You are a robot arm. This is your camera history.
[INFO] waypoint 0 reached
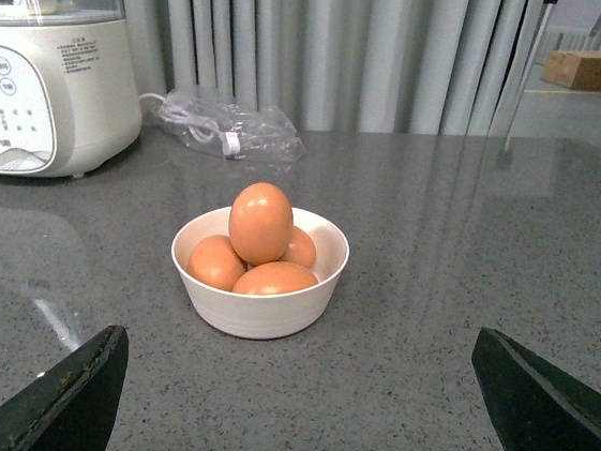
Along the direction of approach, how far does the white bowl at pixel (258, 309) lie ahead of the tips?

119 mm

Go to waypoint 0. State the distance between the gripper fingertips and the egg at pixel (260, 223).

169 mm

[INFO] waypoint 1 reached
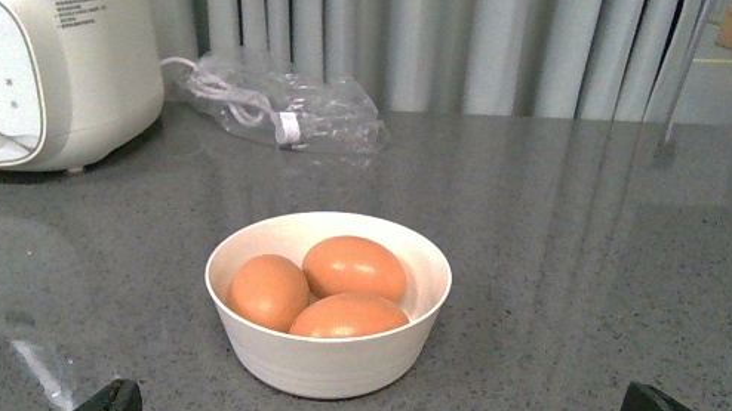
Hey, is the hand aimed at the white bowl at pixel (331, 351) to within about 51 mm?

Nope

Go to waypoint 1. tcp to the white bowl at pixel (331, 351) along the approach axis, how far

116 mm

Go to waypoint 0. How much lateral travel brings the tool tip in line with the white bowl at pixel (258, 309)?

9 mm left

